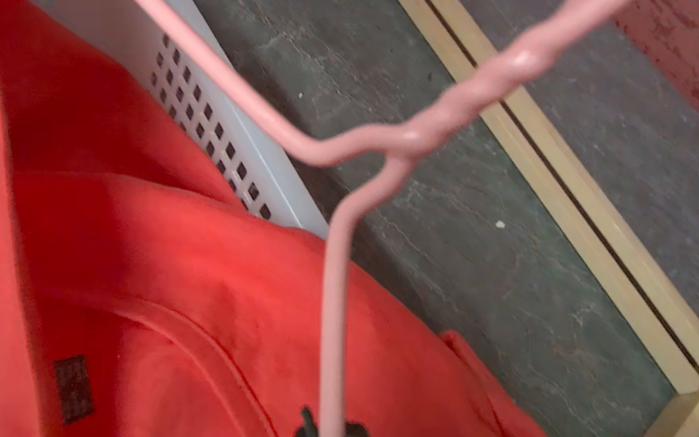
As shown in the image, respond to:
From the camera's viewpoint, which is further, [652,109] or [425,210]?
[652,109]

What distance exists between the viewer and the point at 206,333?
16.7 centimetres

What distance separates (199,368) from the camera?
15.7 centimetres

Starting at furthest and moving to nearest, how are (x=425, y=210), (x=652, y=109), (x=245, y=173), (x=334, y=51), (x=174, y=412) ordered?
(x=652, y=109), (x=334, y=51), (x=425, y=210), (x=245, y=173), (x=174, y=412)

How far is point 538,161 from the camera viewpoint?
1.221ft

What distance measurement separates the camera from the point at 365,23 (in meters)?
0.40

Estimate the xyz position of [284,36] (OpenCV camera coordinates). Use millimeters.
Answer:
(-51, -131, 363)

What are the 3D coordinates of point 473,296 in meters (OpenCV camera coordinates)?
(0.083, 0.047, 0.340)

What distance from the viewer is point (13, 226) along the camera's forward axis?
11.8 centimetres

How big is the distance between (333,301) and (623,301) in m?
0.35

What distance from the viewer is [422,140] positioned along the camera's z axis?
77mm

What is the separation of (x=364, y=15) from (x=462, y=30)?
82mm

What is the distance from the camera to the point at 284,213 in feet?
0.67

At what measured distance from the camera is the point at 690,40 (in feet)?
1.57

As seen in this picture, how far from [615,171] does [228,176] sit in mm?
349

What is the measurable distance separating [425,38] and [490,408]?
0.30 m

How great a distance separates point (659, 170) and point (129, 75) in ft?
1.44

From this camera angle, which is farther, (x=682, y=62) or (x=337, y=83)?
(x=682, y=62)

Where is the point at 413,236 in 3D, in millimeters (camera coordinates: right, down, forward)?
(43, 10, 341)

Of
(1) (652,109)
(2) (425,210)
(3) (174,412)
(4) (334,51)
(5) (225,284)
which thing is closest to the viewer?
(3) (174,412)

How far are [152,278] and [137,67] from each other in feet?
0.43

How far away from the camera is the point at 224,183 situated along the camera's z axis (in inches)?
8.92
